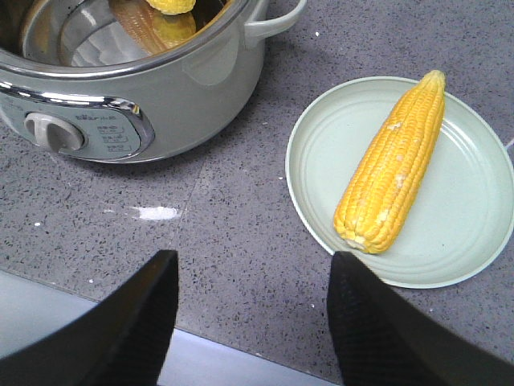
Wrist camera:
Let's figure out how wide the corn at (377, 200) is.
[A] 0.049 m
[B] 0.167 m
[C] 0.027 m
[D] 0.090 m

[A]

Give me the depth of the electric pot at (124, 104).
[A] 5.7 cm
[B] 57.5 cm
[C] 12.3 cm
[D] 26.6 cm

[D]

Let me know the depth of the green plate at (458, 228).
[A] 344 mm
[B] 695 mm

[A]

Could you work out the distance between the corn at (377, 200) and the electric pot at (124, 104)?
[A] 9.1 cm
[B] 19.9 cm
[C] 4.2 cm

[B]

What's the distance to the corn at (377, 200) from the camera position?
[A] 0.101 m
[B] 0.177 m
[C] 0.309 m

[C]

